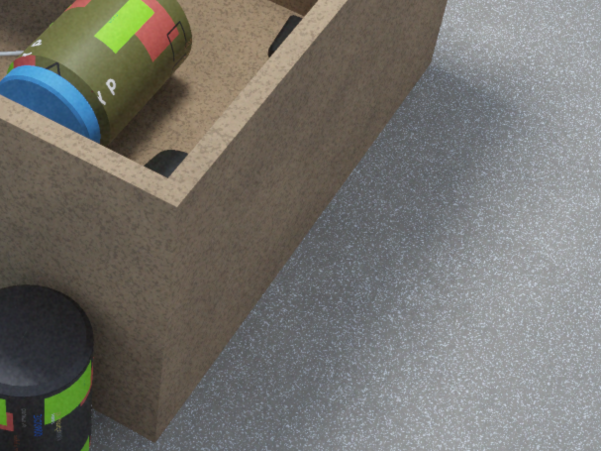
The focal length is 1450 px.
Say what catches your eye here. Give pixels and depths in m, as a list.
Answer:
- can (26, 381): 0.760 m
- jar (102, 56): 0.959 m

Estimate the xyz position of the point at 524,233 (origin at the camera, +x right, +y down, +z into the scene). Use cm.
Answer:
(15.6, 0.6, 101.8)

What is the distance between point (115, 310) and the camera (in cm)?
79.5

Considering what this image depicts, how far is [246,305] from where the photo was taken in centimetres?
92.6

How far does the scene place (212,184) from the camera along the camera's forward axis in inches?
29.20

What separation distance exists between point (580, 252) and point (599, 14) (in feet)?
0.837

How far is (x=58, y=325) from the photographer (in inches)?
30.90

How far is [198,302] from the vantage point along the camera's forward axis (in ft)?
2.687

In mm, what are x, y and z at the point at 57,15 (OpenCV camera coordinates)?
(-184, -159, 1096)

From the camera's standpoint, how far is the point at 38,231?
2.561 feet

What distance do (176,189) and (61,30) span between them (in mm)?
298

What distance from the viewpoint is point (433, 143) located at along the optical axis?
106.3 centimetres

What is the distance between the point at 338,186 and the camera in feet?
3.330
